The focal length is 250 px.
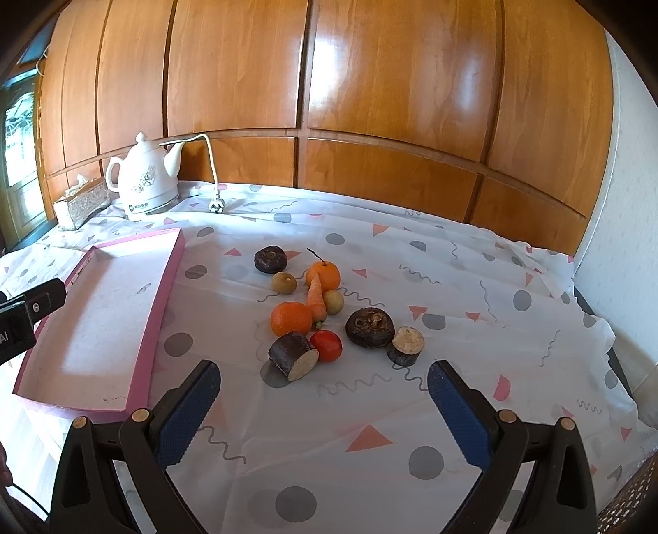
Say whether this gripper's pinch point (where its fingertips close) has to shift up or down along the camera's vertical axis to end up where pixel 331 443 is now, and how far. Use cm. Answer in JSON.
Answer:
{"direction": "down", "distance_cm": 7.7}

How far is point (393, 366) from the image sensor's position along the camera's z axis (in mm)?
224

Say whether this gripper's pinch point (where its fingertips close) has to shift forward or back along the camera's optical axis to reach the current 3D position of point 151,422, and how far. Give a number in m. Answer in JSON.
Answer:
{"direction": "back", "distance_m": 0.070}

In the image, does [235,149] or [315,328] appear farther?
[235,149]

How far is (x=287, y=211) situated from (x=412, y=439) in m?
0.420

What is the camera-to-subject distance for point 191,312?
0.245m

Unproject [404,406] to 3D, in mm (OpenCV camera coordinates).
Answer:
(68, 100, 189)

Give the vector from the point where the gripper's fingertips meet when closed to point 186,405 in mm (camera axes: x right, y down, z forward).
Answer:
(-51, 6, -55)

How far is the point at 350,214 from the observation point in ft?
1.506

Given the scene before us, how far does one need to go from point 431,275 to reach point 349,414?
25.1cm

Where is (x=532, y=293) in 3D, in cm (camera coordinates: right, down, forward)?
(29.8, 0.9, 27.0)

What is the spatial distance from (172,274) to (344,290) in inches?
8.53

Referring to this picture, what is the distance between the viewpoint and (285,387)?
0.642 feet

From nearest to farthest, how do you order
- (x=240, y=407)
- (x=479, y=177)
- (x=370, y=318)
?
1. (x=240, y=407)
2. (x=370, y=318)
3. (x=479, y=177)

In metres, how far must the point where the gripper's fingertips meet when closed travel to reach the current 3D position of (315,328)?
0.121

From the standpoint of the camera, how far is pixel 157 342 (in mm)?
207

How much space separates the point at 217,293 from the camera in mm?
274

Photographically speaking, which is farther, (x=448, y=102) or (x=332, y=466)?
(x=448, y=102)

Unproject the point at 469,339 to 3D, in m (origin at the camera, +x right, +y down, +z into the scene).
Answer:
(0.169, 0.061, 0.253)

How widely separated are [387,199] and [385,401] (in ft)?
1.366

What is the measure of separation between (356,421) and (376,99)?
1.654ft

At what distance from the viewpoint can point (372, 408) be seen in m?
0.187

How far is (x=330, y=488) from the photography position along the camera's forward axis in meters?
0.130

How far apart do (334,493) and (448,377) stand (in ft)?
0.382

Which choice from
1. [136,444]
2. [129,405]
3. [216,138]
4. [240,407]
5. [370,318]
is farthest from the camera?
[216,138]

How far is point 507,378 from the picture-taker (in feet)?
0.683
